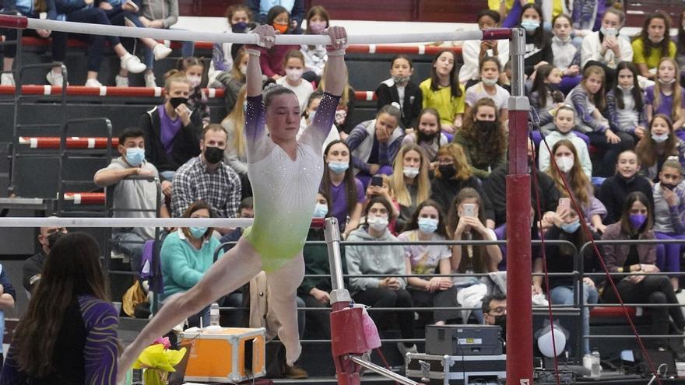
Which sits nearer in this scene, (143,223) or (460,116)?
(143,223)

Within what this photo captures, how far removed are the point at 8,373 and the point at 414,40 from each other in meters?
2.73

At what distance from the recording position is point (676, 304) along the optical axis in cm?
1682

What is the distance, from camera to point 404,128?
19972mm

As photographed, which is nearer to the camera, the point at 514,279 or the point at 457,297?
the point at 514,279

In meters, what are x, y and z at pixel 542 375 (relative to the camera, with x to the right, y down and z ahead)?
(1.43, 1.30, 15.44)

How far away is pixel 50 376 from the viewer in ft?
26.2

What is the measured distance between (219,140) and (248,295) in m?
1.53

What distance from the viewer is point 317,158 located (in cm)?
1013

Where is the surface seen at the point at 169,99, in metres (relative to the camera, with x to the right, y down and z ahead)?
(-1.46, -0.78, 18.21)

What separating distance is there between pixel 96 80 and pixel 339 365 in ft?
36.4

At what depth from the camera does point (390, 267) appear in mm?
16660

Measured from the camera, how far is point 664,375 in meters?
16.3

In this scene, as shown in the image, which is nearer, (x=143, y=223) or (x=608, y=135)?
(x=143, y=223)

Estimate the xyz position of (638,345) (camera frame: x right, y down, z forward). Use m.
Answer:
(2.42, 1.25, 17.69)

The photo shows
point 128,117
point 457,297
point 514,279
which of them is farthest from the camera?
point 128,117

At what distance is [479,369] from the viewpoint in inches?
590

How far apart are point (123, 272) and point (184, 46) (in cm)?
555

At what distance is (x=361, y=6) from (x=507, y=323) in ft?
57.0

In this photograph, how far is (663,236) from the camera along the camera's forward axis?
18674 mm

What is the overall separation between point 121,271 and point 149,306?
4.65 ft

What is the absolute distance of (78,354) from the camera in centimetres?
801

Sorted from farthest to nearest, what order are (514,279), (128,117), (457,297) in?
(128,117), (457,297), (514,279)
